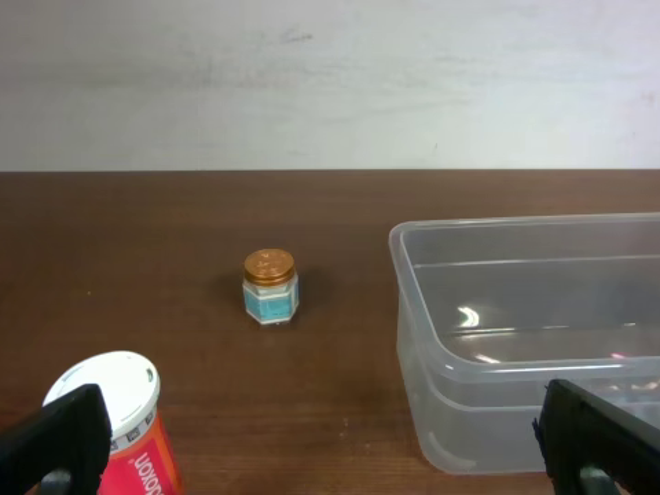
Prompt: Tell the distance of the fingers tips to the white cap @ 121,370.
Response: Approximately 0.101 meters.

Prompt: What distance is the gold-lidded Tiger Balm jar @ 270,288 from the robot's fingertips?
Response: Approximately 0.248 meters.

